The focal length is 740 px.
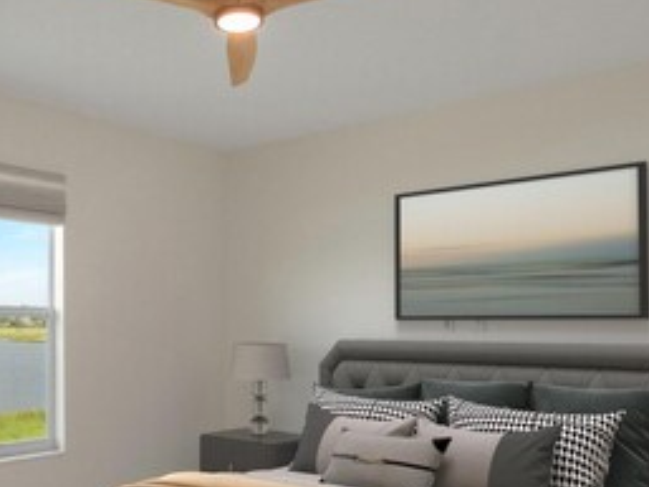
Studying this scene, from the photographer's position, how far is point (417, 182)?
4.47 metres

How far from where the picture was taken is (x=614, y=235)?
390cm

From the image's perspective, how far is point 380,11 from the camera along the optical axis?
10.1ft

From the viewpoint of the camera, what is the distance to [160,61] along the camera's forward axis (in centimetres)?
344

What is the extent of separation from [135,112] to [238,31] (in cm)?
205

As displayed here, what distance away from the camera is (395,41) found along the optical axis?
135 inches

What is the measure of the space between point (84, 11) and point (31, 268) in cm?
171

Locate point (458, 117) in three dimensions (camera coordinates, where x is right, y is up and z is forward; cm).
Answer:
(69, 68, 438)

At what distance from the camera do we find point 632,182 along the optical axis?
3882 mm

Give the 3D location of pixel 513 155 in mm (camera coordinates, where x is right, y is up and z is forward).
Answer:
(941, 447, 4193)

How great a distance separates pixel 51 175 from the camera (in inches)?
156

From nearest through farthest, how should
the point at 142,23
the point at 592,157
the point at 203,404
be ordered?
the point at 142,23 < the point at 592,157 < the point at 203,404

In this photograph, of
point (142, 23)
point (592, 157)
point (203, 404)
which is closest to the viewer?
point (142, 23)

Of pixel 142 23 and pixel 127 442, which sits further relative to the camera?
pixel 127 442

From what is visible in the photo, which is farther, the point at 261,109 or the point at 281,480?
the point at 261,109

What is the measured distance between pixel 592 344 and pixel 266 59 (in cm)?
210

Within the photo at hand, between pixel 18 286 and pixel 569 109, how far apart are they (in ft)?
9.97

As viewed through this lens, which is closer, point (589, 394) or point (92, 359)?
point (589, 394)

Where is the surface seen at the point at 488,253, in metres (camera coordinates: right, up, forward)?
(0.83, -0.07, 4.19)

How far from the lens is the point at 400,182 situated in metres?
4.53

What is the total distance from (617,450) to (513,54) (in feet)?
5.92

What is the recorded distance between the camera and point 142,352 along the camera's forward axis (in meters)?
4.48

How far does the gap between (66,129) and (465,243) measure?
2328 millimetres
